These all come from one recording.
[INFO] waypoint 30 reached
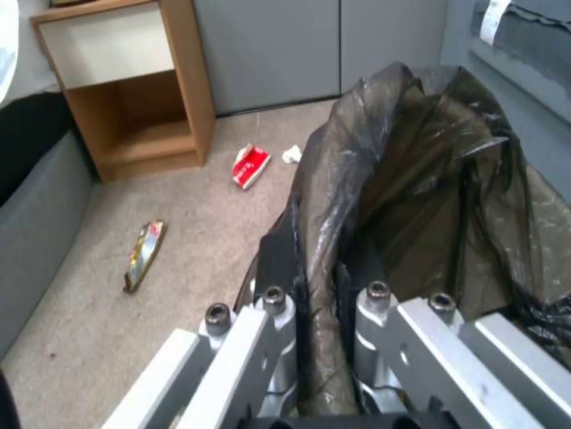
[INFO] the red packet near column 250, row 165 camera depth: 1.009 meters
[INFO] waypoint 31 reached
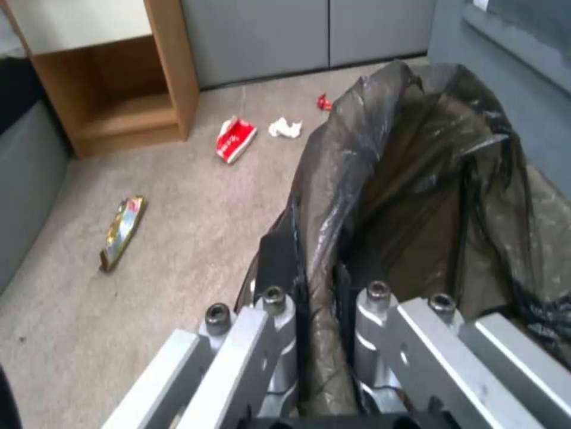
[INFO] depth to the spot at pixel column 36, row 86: 0.906 meters
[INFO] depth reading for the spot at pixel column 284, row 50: 1.226 meters
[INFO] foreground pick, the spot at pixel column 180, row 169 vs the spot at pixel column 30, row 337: The spot at pixel column 30, row 337
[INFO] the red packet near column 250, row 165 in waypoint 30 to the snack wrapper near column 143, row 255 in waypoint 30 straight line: 0.402 meters
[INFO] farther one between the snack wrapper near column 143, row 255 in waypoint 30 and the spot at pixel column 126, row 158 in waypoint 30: The spot at pixel column 126, row 158 in waypoint 30
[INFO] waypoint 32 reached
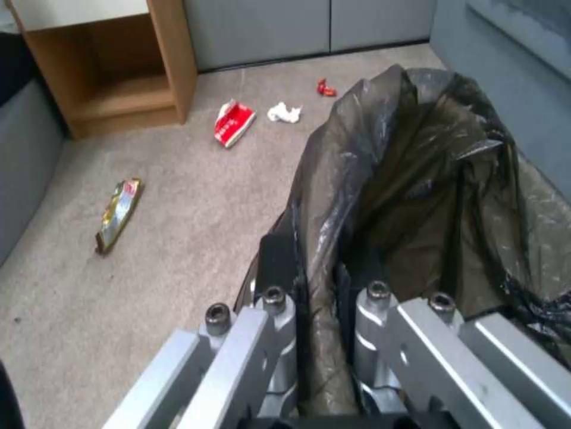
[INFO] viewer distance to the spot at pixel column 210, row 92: 1.152 meters
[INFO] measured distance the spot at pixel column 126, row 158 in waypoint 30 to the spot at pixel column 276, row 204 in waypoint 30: 0.607 meters
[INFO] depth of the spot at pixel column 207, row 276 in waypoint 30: 0.767 meters
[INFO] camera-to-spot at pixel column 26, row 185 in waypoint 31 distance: 0.818 meters
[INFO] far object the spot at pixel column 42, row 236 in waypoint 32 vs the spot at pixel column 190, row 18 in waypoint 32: The spot at pixel column 190, row 18 in waypoint 32
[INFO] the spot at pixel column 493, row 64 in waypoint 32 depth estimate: 0.800 meters
